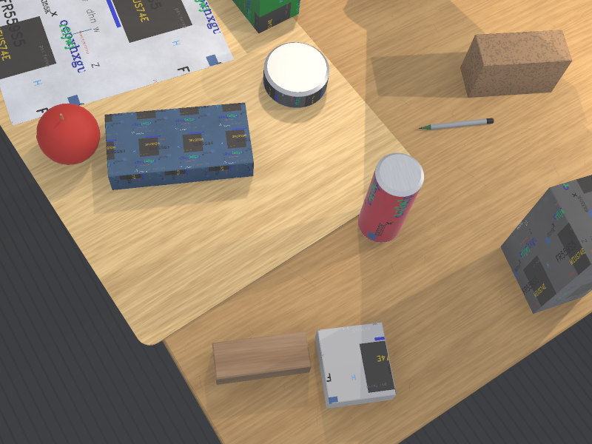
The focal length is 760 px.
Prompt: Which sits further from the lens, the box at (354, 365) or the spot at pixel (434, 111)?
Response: spot at pixel (434, 111)

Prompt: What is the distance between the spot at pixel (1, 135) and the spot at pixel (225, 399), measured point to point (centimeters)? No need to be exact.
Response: 126

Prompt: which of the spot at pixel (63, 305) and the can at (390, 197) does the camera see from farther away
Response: spot at pixel (63, 305)

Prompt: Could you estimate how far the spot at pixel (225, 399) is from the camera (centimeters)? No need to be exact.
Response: 83

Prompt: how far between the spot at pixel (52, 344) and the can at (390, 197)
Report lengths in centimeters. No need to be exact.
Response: 108

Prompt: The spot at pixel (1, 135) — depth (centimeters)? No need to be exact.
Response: 184

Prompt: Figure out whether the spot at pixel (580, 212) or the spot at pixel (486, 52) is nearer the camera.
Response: spot at pixel (580, 212)

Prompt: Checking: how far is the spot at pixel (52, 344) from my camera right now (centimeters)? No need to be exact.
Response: 164

